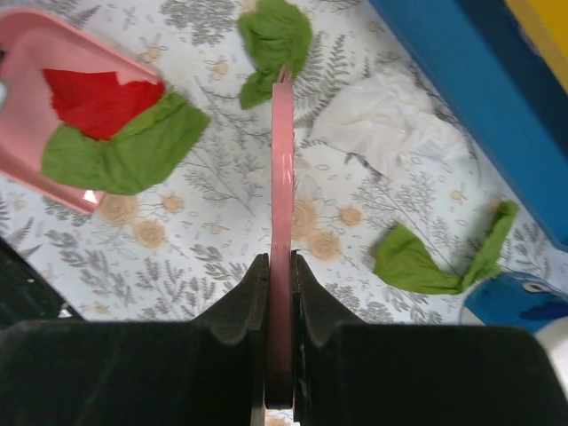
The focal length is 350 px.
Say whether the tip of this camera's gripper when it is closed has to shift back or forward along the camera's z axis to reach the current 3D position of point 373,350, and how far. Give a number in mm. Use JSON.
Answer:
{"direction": "back", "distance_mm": 117}

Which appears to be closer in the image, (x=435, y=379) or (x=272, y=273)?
(x=435, y=379)

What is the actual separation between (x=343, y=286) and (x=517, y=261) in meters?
0.18

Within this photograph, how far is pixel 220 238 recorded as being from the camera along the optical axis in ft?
1.13

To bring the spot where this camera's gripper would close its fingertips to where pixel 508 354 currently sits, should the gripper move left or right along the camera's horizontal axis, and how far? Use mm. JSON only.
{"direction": "right", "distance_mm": 22}

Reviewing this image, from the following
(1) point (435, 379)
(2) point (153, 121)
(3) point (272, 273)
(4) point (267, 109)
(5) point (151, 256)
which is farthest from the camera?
(5) point (151, 256)

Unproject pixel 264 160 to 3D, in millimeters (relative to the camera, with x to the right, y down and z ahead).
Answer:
(-18, -54, 330)

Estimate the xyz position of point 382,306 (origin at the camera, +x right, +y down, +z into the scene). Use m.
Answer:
(0.103, 0.094, 0.365)

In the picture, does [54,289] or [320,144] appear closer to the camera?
[320,144]

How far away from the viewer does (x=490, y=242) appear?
1.059 feet

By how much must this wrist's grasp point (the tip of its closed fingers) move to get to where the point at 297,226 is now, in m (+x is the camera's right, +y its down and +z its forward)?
(0.015, -0.009, 0.195)

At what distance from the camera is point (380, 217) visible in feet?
1.13

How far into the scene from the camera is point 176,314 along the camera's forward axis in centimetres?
36.0

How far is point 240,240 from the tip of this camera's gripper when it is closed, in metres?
0.20

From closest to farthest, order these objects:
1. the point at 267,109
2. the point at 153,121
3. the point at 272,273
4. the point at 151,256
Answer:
the point at 272,273 < the point at 153,121 < the point at 267,109 < the point at 151,256

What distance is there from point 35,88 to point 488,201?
44.1cm

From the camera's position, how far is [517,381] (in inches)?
1.21

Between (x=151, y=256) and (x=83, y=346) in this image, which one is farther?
(x=151, y=256)

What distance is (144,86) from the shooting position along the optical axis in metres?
0.30

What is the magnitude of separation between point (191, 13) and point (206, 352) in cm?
33.8

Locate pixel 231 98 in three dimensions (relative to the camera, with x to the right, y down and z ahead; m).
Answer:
(-0.049, -0.108, 0.318)

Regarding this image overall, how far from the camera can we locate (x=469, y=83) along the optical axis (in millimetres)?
311

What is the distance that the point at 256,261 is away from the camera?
0.13 meters

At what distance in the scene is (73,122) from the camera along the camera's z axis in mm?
300

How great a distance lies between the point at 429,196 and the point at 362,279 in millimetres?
105

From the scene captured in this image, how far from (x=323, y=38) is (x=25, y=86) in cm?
27.1

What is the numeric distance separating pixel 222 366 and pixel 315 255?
1.024 ft
